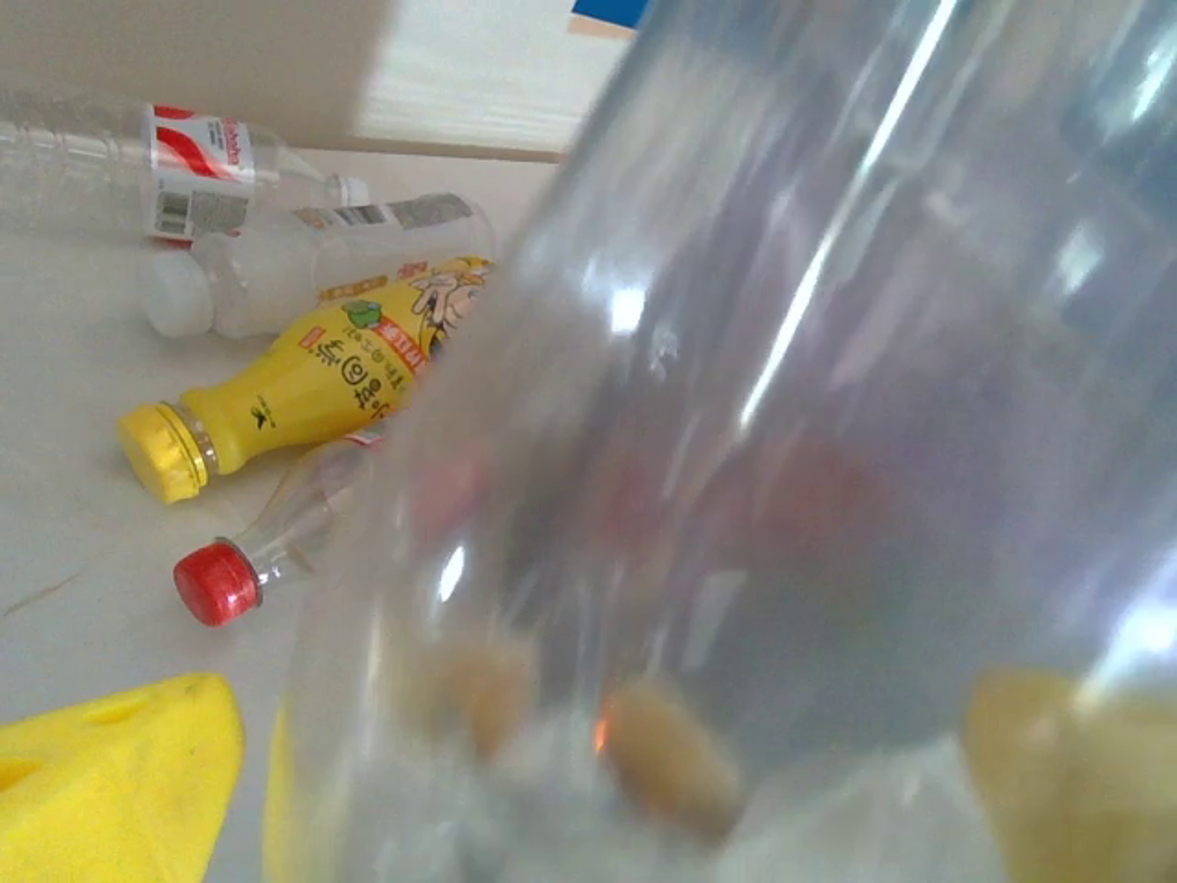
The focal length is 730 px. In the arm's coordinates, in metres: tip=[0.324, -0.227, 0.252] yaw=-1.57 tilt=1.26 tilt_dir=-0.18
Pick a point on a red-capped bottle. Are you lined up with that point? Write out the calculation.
Red-capped bottle: at (217, 582)
Going straight down, the gripper lands: below the picture
Error right in the picture ≈ -0.060 m
Error up in the picture ≈ 0.109 m
Picture right, in the arm's axes = (cos(yaw), sin(yaw)) = (cos(-1.57), sin(-1.57)) = (0.001, -1.000)
Picture up, in the arm's axes = (-sin(yaw), cos(yaw)) = (1.000, 0.001)
Move = error right × picture right + error up × picture up = -0.060 × (0.001, -1.000) + 0.109 × (1.000, 0.001) = (0.109, 0.060) m
New position = tip + move = (0.324, -0.227) + (0.109, 0.060) = (0.433, -0.167) m
Distance to move = √(0.109² + 0.060²) = 0.124 m
Lined up (within 0.02 m)? 0.124 ≥ 0.02, so no
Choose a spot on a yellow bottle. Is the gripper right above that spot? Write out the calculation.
Yellow bottle: at (331, 368)
Going straight down, the gripper lands: below the picture
Error right in the picture ≈ -0.049 m
Error up in the picture ≈ 0.219 m
Picture right, in the arm's axes = (cos(yaw), sin(yaw)) = (cos(-1.57), sin(-1.57)) = (0.001, -1.000)
Picture up, in the arm's axes = (-sin(yaw), cos(yaw)) = (1.000, 0.001)
Move = error right × picture right + error up × picture up = -0.049 × (0.001, -1.000) + 0.219 × (1.000, 0.001) = (0.219, 0.049) m
New position = tip + move = (0.324, -0.227) + (0.219, 0.049) = (0.543, -0.178) m
Distance to move = √(0.219² + 0.049²) = 0.224 m
Lined up (within 0.02 m)? 0.224 ≥ 0.02, so no
